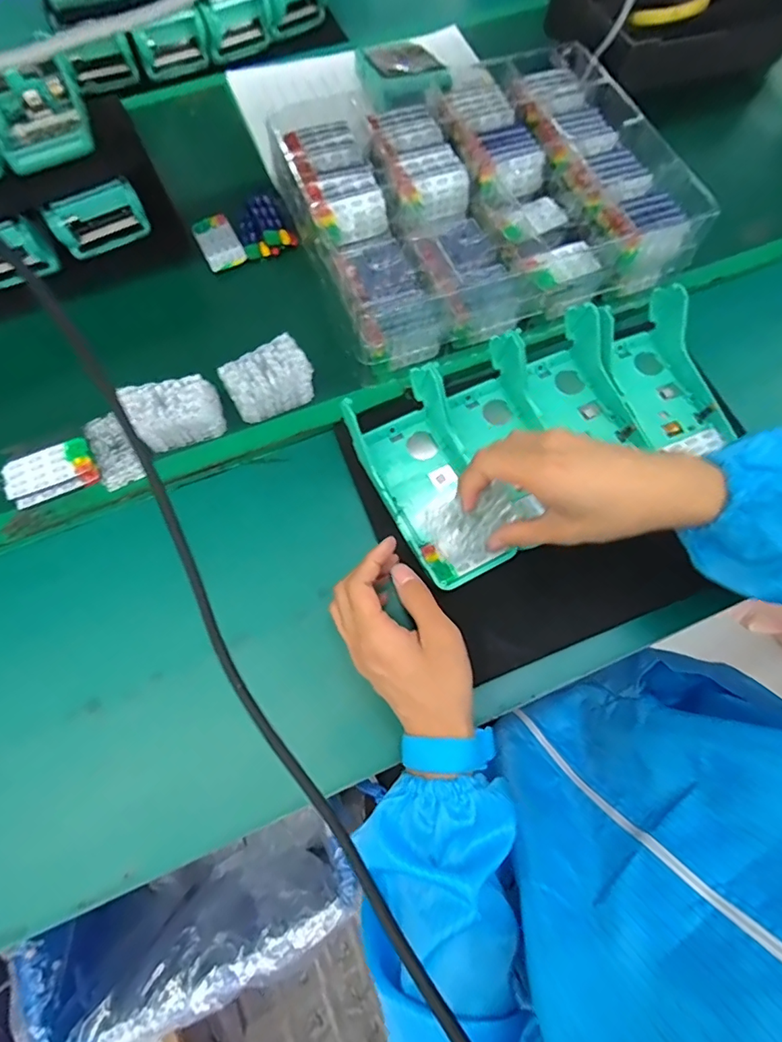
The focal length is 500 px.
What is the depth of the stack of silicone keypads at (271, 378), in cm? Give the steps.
Edge pixels: (232, 401), (309, 360)
Physical span ≈ 7.5 cm
Span in pixels = sqrt((309 - 232)^2 + (401 - 360)^2) = 87 px
Depth = focal length * physical span / span in pixels = 500 * 7.5 / 87 = 43.1 cm
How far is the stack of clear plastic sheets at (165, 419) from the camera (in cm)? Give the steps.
Edge pixels: (130, 423), (220, 399)
Physical span ≈ 7.7 cm
Span in pixels = sqrt((220 - 130)^2 + (423 - 399)^2) = 93 px
Depth = focal length * physical span / span in pixels = 500 * 7.7 / 93 = 41.4 cm
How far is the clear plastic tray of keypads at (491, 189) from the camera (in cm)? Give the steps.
Edge pixels: (299, 235), (651, 125)
Physical span ≈ 36.4 cm
Span in pixels = sqrt((651 - 299)^2 + (235 - 125)^2) = 369 px
Depth = focal length * physical span / span in pixels = 500 * 36.4 / 369 = 49.3 cm
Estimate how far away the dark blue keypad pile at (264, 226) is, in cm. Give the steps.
Edge pixels: (251, 197), (278, 256)
Physical span ≈ 6.6 cm
Span in pixels = sqrt((278 - 251)^2 + (256 - 197)^2) = 65 px
Depth = focal length * physical span / span in pixels = 500 * 6.6 / 65 = 50.8 cm
